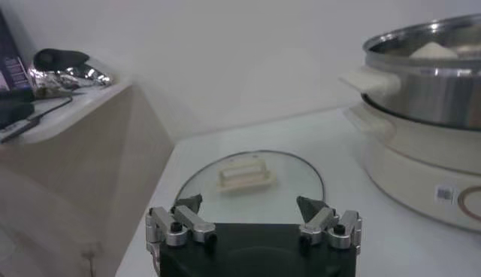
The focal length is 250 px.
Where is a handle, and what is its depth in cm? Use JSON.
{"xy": [373, 82], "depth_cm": 30.5}
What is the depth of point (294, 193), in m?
0.441
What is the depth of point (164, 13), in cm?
60.6
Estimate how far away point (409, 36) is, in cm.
41.9
